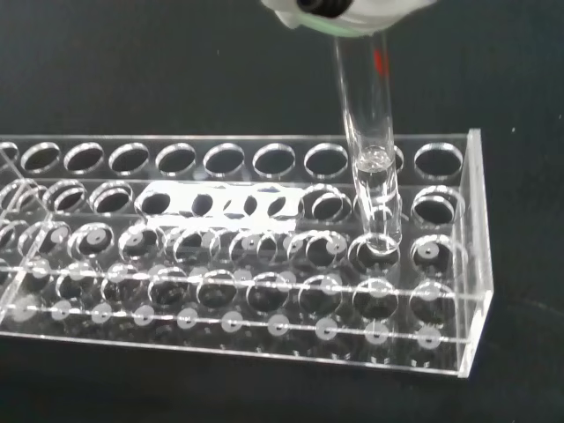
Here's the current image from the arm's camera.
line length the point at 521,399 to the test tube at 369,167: 5 inches
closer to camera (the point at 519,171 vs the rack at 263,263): the rack at 263,263
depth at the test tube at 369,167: 8 inches
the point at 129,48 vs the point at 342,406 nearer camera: the point at 342,406
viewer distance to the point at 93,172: 10 inches
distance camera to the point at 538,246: 11 inches
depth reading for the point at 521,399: 9 inches
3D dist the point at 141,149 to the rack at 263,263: 3 inches
